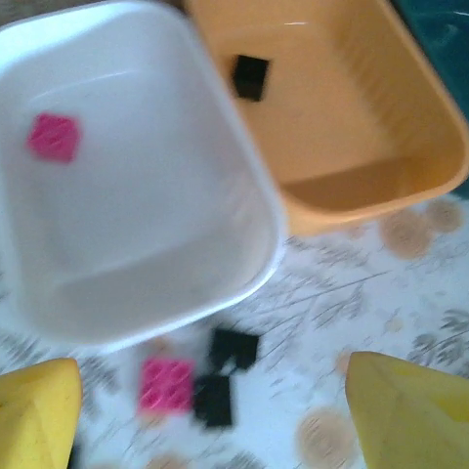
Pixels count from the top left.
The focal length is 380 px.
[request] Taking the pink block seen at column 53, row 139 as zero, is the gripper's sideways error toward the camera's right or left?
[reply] right
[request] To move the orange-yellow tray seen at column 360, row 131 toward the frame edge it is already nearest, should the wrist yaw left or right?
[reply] left
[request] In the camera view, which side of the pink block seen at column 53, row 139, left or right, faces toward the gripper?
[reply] right
